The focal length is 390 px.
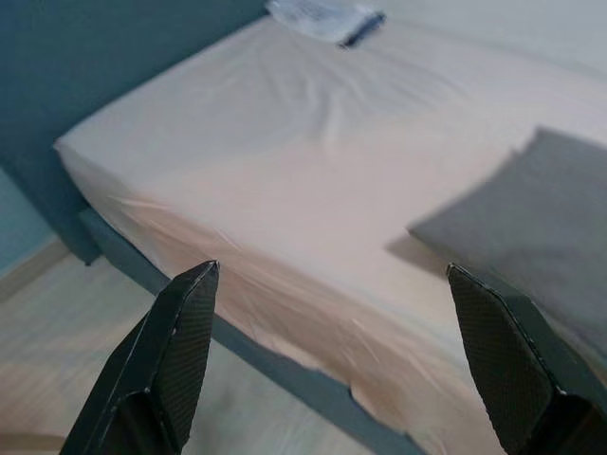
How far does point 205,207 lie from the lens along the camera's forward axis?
1.806ft

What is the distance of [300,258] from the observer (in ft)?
1.582

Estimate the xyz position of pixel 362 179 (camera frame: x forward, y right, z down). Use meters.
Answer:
(0.571, 0.088, -0.063)

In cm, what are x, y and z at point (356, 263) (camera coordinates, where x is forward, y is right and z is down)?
(47.0, 6.4, 5.0)

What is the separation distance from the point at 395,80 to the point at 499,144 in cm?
26.2

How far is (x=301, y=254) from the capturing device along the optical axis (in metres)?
0.486

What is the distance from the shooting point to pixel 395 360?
1.353 ft

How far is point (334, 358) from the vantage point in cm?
50.4

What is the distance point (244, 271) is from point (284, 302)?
2.65 inches

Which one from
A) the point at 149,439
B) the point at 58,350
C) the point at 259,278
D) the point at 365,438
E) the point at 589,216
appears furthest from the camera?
the point at 58,350

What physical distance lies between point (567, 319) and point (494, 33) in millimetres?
810

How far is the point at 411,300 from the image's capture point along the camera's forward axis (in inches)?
16.91

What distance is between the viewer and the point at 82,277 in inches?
37.13

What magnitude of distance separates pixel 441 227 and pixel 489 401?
332 millimetres

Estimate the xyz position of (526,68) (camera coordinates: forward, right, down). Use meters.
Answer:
(0.844, 0.492, -0.338)

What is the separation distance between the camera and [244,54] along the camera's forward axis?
87.9 cm

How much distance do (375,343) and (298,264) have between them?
0.129 m

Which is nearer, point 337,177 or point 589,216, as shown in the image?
point 589,216

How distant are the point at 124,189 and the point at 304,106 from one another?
351 mm

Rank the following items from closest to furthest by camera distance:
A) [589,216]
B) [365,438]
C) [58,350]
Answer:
[589,216] → [365,438] → [58,350]

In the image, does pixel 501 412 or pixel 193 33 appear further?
pixel 193 33

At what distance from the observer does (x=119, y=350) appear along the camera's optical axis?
0.074 m

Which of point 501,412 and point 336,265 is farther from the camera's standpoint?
point 336,265
